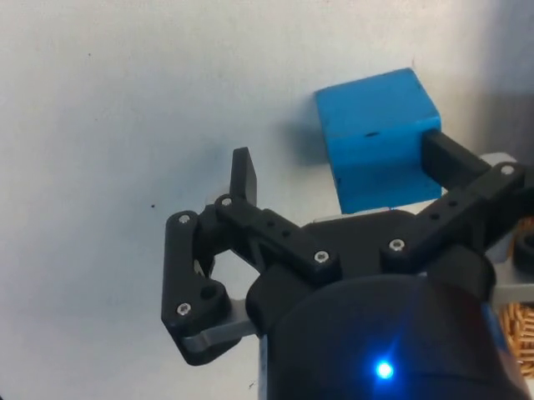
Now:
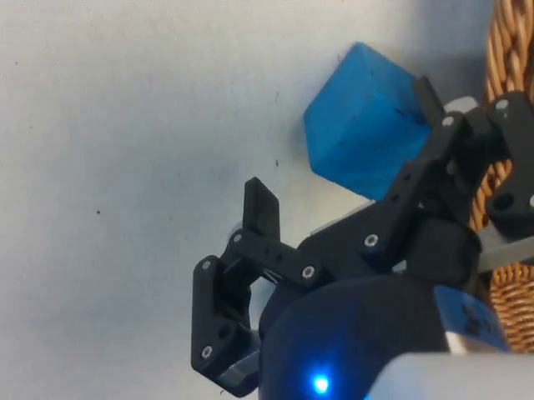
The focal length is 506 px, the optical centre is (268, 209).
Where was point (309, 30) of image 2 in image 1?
[388, 34]
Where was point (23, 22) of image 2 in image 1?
[102, 14]
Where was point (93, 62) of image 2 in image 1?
[167, 57]
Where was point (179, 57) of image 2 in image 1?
[254, 57]
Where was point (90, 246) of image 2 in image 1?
[141, 238]
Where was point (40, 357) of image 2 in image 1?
[77, 345]
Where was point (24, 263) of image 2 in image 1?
[73, 253]
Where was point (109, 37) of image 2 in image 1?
[187, 33]
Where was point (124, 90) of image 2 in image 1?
[195, 87]
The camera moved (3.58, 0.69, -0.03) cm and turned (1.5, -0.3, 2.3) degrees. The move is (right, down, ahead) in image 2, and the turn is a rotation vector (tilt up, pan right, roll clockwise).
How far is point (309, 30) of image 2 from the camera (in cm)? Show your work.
Same point in image 1: (388, 34)
Lens distortion: small
Without the rotation = (388, 34) rotated by (-1.5, 0.3, -2.3) degrees = (383, 44)
Shift in x = 383 - 309 = 74 px
Pixels from centre = 383 - 268 = 115 px
Depth = (focal length * move right - pixels from centre * move ahead) / shift = (506 * 3.58 - 115 * (-0.03)) / 74 = (1811.48 - (-3.45)) / 74 = 1814.93 / 74 = 24.5 cm
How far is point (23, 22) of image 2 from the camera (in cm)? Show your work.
Same point in image 1: (102, 14)
Lens distortion: small
Without the rotation = (102, 14) rotated by (-1.5, 0.3, -2.3) degrees = (99, 36)
Shift in x = 99 - 23 = 76 px
Pixels from centre = 99 - 268 = -169 px
Depth = (focal length * move right - pixels from centre * move ahead) / shift = (506 * 3.58 - (-169) * (-0.03)) / 76 = (1811.48 - 5.07) / 76 = 1806.41 / 76 = 23.8 cm
